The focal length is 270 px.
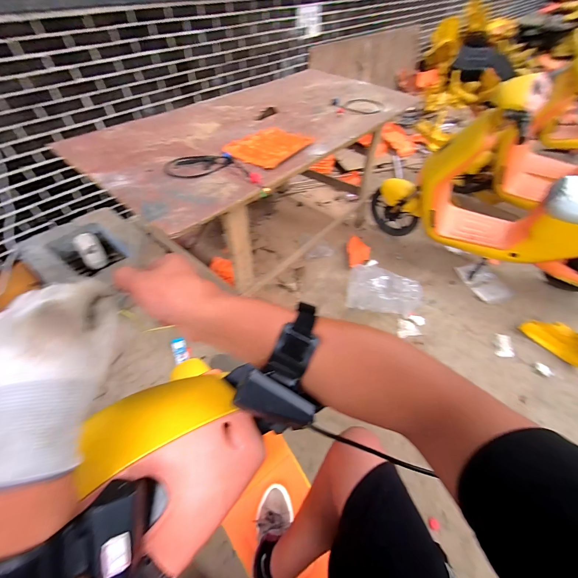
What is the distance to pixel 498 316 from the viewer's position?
1.478 meters

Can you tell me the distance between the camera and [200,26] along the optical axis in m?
1.793

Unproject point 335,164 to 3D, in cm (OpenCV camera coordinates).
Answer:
(44.5, -119.0, 258.2)

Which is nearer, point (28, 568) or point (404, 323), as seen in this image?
point (28, 568)

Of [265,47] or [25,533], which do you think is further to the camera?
[265,47]

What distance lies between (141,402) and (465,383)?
32.6 cm

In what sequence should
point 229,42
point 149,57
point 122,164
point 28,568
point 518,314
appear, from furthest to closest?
point 229,42, point 149,57, point 518,314, point 122,164, point 28,568

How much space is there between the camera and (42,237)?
1504mm

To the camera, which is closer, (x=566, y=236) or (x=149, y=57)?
(x=566, y=236)

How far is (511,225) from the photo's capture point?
1482 millimetres

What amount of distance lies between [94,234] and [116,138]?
75.3 centimetres

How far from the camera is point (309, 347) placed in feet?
0.803

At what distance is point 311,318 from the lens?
0.872ft

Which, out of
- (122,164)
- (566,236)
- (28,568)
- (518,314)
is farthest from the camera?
(518,314)

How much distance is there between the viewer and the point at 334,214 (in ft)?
6.702

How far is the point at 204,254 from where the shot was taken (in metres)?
1.963

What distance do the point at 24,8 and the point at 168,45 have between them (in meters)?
0.682

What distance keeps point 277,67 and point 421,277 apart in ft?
7.019

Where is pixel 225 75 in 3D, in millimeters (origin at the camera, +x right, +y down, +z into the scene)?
(-495, -1661, 2108)

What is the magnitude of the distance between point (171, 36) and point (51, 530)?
2.376m

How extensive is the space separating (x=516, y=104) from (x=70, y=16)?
6.987ft

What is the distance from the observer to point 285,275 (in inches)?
64.68

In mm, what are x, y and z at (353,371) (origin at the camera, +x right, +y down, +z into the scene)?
(57, 73, 238)
